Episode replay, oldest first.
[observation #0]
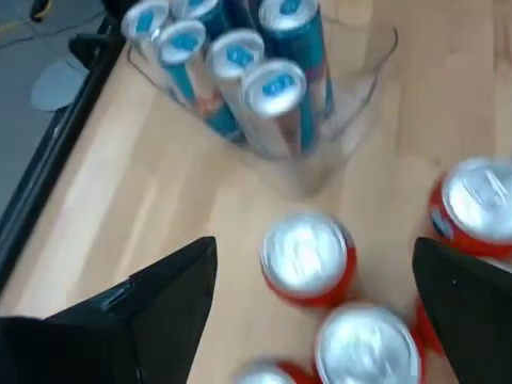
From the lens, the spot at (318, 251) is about 21.2 cm away.
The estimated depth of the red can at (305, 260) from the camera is 21.2 cm.
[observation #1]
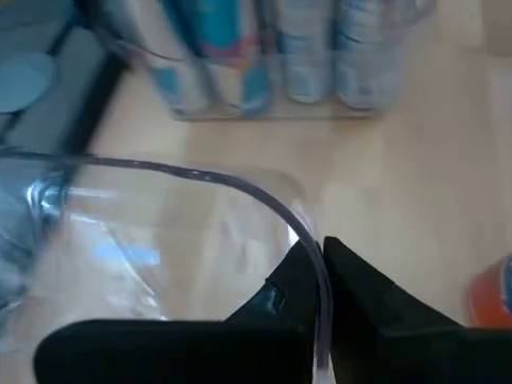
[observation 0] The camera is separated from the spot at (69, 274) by 40.7 cm.
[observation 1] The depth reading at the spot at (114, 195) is 33.0 cm.
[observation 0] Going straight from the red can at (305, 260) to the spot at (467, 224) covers 9.6 cm.
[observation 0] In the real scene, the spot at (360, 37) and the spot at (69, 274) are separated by 45.5 cm, point to point.
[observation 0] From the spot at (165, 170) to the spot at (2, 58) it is 243.9 cm.
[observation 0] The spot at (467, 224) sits 19.2 cm from the camera.
